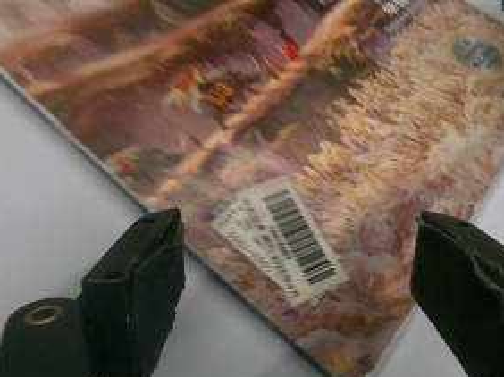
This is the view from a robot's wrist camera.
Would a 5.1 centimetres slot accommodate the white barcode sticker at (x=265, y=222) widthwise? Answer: yes
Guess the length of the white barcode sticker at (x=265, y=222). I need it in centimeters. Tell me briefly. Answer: Along its longest axis, the white barcode sticker at (x=265, y=222) measures 4.3 centimetres.
